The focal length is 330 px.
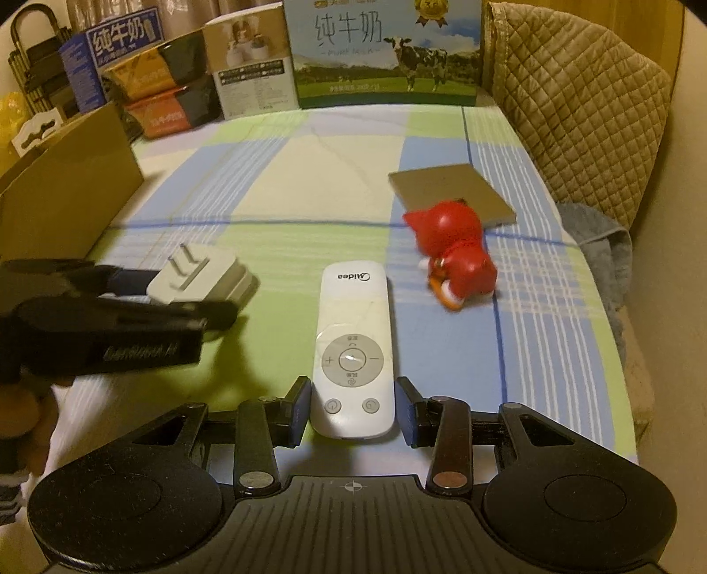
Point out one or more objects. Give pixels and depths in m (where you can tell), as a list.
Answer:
- shiny red figurine (455, 252): 0.191 m
- flat tan box (451, 194)
- slim glossy white remote (354, 349): 0.152 m

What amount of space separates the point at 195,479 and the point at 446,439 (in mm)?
57

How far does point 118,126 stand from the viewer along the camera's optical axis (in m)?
0.29

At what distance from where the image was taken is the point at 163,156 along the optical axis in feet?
1.35

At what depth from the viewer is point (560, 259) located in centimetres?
22.3

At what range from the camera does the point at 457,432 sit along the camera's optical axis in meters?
0.07

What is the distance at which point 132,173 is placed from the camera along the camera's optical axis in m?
0.34

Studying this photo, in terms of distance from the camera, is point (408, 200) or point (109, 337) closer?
point (109, 337)

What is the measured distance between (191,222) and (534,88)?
0.57 meters

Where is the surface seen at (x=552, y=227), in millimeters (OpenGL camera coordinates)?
(173, 67, -243)

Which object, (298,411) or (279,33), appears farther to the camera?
(279,33)

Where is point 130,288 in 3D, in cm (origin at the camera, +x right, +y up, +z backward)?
(-15.2, 1.2, -19.0)

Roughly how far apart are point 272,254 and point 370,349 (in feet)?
0.44

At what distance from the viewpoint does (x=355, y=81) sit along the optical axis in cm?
40.4

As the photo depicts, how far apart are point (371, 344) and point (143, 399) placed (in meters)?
0.15

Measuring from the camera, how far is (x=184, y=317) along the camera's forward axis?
152 millimetres

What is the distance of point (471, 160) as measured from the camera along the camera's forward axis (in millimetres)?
313

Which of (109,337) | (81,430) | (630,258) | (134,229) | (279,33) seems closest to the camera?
(109,337)
